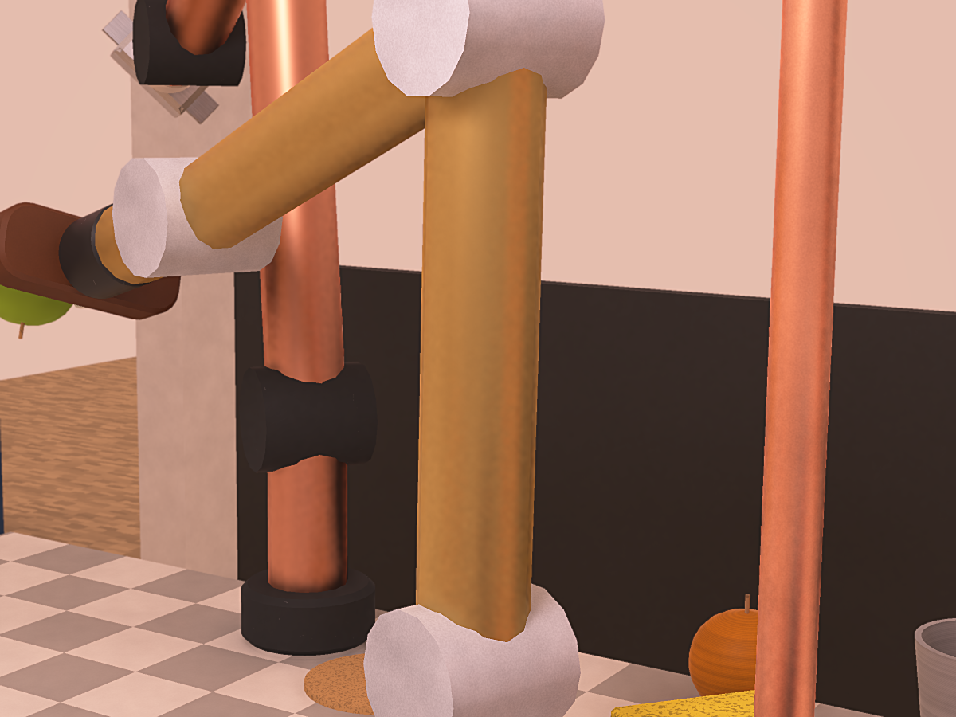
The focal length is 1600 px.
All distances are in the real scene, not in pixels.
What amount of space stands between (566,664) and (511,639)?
3.0 cm

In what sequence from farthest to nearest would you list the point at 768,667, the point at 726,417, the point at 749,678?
the point at 726,417, the point at 749,678, the point at 768,667

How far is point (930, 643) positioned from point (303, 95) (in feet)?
1.26

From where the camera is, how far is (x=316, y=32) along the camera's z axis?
37.55 inches

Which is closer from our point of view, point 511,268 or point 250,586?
point 511,268

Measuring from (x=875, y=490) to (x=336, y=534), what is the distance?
41.1 cm

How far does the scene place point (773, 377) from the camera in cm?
59.3

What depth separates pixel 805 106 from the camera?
0.57 metres

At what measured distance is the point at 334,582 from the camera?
97.0cm

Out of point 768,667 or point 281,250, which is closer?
point 768,667

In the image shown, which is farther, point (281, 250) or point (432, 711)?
point (281, 250)

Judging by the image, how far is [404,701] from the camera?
2.145 feet

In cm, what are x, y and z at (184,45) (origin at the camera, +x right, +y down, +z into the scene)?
(-20.4, -21.8, 111.2)

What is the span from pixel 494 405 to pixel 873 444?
1.913 feet

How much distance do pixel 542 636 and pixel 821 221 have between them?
20.8cm

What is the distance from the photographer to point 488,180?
614 millimetres

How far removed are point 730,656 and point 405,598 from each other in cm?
57.3

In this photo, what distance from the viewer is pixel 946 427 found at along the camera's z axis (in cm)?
111.2

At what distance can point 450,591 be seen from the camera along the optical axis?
64.4 centimetres

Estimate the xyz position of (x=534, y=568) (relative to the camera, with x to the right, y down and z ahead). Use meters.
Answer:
(0.046, 0.172, 1.307)

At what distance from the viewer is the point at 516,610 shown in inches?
25.66

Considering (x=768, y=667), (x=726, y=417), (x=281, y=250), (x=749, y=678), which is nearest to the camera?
(x=768, y=667)

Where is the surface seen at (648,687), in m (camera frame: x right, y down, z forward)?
(0.097, 0.187, 0.909)
